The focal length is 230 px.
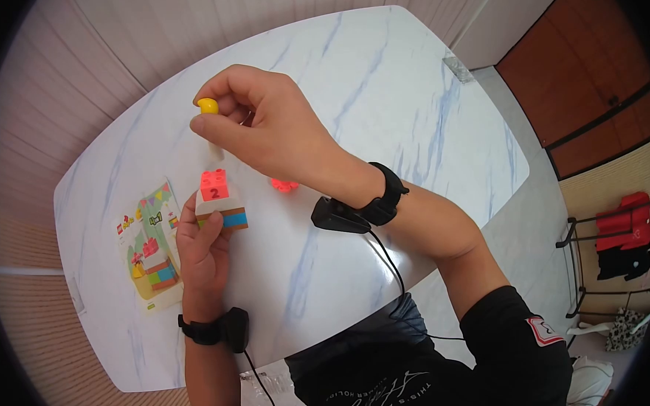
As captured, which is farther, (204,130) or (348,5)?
(348,5)

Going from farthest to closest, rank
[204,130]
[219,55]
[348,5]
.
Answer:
[348,5], [219,55], [204,130]

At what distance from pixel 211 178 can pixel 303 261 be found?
17.4 cm

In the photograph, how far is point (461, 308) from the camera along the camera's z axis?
208mm

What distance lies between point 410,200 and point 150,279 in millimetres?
423

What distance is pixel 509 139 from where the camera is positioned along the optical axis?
0.390 m

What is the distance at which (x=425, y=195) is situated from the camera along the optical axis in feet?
0.769

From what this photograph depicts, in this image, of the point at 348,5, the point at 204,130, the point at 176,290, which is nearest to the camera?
the point at 204,130

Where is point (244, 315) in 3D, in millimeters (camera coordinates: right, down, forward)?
(-112, 158, 276)

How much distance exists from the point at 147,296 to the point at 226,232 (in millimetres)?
215

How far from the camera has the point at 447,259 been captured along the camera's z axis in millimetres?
255

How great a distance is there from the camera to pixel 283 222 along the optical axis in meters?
0.331

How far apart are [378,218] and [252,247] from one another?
199 mm

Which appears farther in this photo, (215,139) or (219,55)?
(219,55)

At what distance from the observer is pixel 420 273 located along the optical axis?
33.1cm

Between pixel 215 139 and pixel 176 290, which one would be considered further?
pixel 176 290

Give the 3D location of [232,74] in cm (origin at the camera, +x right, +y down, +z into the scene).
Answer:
(-7.1, -9.8, 14.3)

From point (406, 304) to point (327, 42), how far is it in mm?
593

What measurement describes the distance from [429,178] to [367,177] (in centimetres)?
22.2

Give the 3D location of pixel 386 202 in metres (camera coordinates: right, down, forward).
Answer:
(0.056, 0.000, 0.205)

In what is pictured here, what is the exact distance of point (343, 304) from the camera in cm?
31.6

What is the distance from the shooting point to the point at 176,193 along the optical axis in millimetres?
324

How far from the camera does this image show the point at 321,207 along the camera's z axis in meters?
0.249
